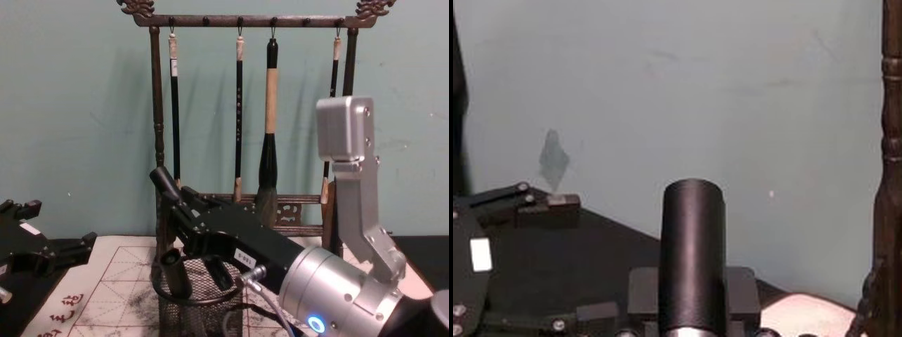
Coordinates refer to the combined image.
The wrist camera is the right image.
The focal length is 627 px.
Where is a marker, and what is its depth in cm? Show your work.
Location: (695, 263)
Endpoints: (658, 296), (724, 297)
Size in pixels = sqrt((724 - 658)**2 + (297 - 296)**2) = 66 px
Real size ~ 1.6 cm
Depth = focal length * real size / size in pixels = 627 * 1.6 / 66 = 15.2 cm
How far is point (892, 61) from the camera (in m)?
0.301
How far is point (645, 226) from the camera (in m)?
0.642
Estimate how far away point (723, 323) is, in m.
0.147
